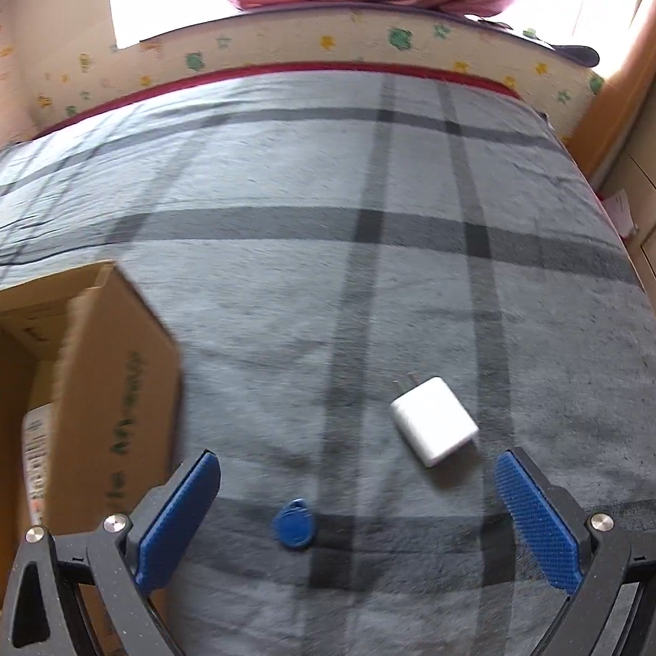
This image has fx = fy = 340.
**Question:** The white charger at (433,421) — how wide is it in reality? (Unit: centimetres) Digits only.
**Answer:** 4.4

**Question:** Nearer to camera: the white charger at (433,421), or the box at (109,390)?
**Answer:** box

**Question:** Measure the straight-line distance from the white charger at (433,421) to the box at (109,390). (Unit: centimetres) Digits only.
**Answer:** 20.4

